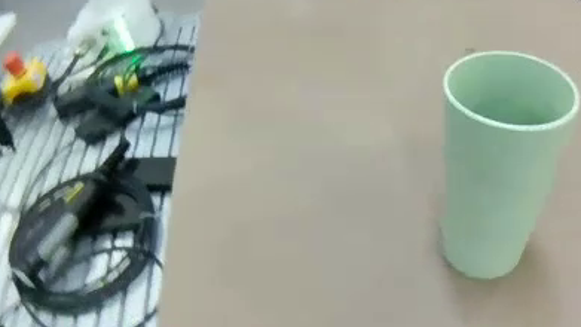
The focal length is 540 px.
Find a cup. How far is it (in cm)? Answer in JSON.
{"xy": [502, 165], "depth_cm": 31.7}
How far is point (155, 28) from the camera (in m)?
1.00
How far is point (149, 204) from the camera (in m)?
0.68
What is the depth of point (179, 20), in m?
1.07
